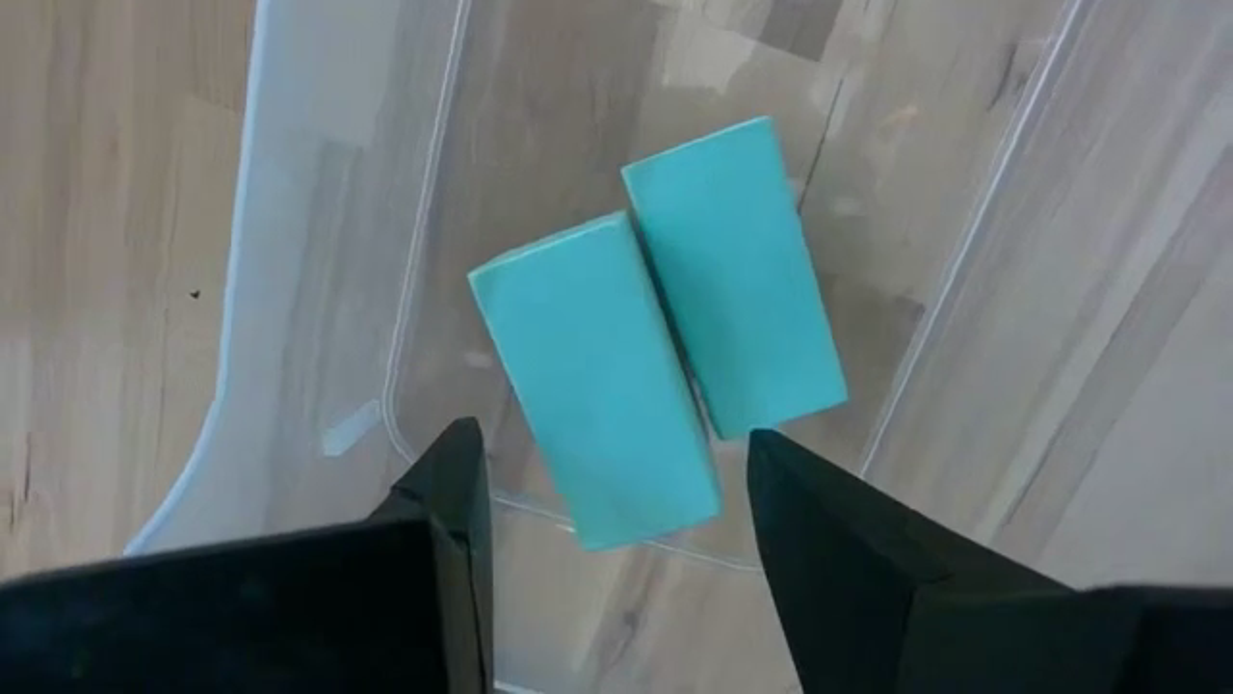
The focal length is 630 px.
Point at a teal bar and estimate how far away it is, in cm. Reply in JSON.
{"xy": [563, 290], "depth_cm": 10.8}
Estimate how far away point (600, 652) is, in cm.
17.4
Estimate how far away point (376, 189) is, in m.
0.14
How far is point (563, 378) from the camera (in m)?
0.11
